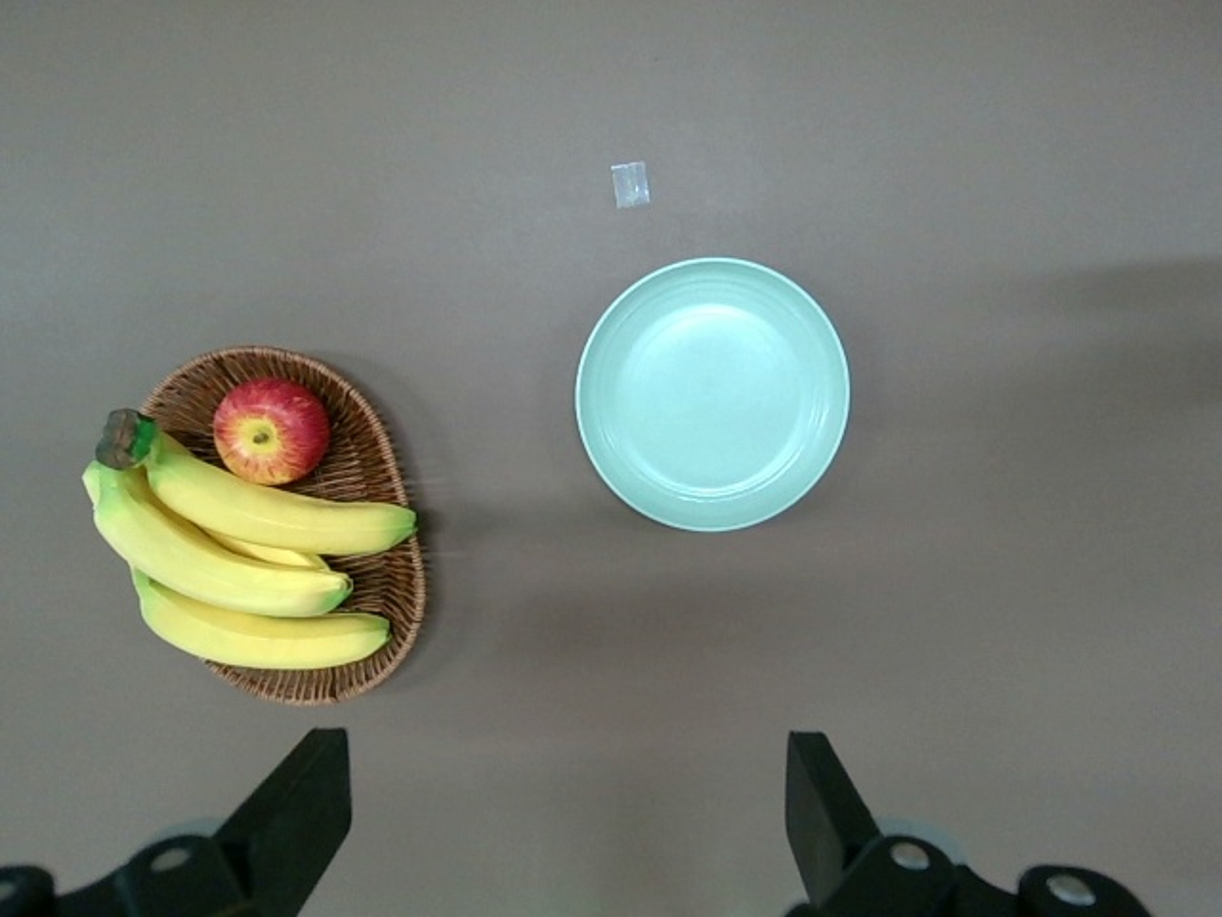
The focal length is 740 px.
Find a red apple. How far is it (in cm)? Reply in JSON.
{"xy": [270, 425], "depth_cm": 50.1}
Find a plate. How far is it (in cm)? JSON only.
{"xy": [715, 367], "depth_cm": 55.1}
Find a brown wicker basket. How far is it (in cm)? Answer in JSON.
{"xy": [358, 469], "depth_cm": 56.6}
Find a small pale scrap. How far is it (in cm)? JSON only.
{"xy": [631, 176], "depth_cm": 53.3}
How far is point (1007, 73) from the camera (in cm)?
51.4
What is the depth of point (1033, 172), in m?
0.524
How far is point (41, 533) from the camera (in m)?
0.591
